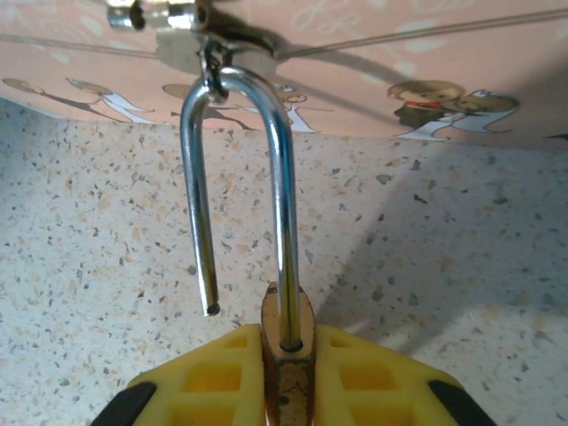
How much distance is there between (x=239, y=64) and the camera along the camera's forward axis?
0.203ft

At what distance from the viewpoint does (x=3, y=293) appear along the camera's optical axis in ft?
0.484

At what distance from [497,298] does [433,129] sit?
0.049m

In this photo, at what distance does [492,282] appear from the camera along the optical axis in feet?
0.306

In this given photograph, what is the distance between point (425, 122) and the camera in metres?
0.087

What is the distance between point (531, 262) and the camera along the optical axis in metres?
0.091

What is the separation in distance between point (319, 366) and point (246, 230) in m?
0.057

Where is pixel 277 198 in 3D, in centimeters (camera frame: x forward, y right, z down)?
(6.5, -0.1, -0.3)

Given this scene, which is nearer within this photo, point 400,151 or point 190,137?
point 190,137

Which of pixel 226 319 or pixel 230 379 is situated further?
pixel 226 319

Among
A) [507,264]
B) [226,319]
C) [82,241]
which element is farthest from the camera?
[82,241]

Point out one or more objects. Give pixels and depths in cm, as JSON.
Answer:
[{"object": "padlock", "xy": [280, 231], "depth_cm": 6.7}, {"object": "speckled table", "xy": [461, 231], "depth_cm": 9.7}]

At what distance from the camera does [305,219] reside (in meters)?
0.111

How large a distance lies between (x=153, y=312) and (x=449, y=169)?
0.109 m

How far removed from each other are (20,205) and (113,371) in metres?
0.084

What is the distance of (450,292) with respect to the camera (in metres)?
0.096

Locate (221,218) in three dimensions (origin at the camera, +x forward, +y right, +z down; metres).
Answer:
(0.120, -0.022, 0.001)

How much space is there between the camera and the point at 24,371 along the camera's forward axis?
140 millimetres
